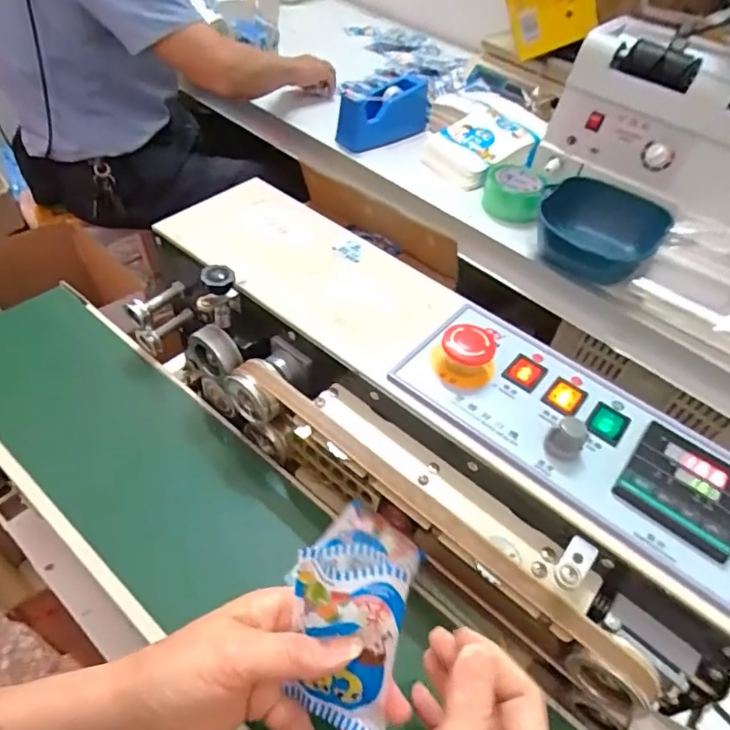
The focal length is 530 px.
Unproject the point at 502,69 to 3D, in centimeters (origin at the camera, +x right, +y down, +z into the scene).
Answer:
(32.2, -69.1, 123.5)

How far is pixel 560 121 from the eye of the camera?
3.173 feet

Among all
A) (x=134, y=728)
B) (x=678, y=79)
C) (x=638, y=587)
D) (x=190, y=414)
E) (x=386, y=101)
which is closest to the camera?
(x=134, y=728)

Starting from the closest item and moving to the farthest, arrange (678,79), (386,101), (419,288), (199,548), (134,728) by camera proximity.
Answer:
1. (134,728)
2. (419,288)
3. (199,548)
4. (678,79)
5. (386,101)

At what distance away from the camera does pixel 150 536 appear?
1.954 ft

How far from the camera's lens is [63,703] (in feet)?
0.822

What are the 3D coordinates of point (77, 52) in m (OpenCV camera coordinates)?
(-0.461, -0.501, 0.846)

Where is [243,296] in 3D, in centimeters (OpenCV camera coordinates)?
(-10.1, -5.7, 43.9)

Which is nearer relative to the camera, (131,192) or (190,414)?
(190,414)

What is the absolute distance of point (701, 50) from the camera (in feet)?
2.906

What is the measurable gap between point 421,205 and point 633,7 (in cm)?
52.0

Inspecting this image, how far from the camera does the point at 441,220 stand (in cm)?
98.7

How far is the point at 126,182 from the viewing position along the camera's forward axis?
1.088m

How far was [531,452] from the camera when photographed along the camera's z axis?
1.172 feet

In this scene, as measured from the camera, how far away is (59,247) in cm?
118.2

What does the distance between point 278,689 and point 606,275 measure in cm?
77.1

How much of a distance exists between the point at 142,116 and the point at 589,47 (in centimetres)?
84.4

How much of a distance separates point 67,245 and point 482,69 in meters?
1.057

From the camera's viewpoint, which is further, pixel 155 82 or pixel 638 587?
pixel 155 82

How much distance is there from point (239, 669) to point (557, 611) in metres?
0.187

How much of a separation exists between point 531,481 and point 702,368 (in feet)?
1.980

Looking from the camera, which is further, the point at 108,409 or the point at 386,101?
the point at 386,101

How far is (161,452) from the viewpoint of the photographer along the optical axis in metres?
0.564
